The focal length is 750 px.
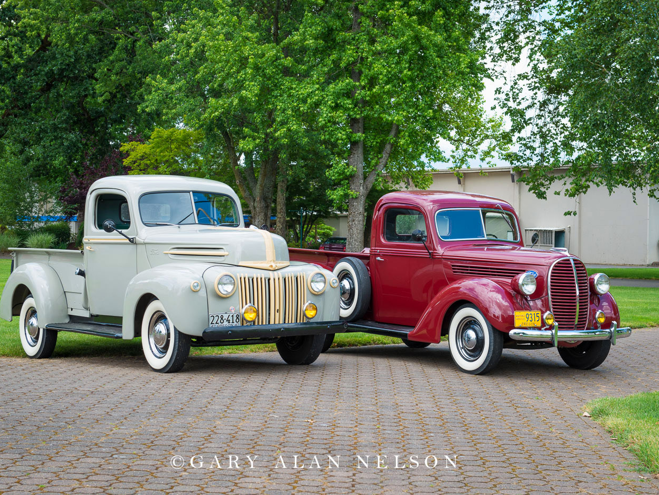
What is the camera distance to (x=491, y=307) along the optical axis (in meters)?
8.59

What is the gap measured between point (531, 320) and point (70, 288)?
575 centimetres

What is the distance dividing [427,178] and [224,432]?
1406 inches

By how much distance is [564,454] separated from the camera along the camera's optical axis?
542 cm

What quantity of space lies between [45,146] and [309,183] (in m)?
12.4

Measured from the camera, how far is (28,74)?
33.4 m

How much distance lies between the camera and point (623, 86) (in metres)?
22.7

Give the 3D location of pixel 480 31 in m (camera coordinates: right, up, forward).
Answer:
(5.85, 8.38, 29.25)

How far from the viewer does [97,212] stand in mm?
9552

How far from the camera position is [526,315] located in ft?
28.0

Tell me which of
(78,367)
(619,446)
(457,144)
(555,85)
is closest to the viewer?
(619,446)

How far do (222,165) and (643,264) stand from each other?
24.9m

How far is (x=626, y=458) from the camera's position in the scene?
540cm

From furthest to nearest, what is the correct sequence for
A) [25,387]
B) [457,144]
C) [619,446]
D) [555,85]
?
[457,144] → [555,85] → [25,387] → [619,446]

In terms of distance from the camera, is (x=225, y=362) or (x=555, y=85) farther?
(x=555, y=85)

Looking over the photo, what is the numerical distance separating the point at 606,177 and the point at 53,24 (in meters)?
23.1

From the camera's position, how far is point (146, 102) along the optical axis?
97.1 ft

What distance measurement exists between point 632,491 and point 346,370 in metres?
4.75

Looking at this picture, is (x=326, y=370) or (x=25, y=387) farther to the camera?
(x=326, y=370)

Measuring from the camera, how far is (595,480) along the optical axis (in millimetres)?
4804

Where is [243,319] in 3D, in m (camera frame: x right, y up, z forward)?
(-0.92, -0.77, 8.08)

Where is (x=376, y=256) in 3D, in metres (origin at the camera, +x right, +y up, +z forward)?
(0.66, -0.13, 10.61)

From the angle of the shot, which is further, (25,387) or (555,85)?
(555,85)
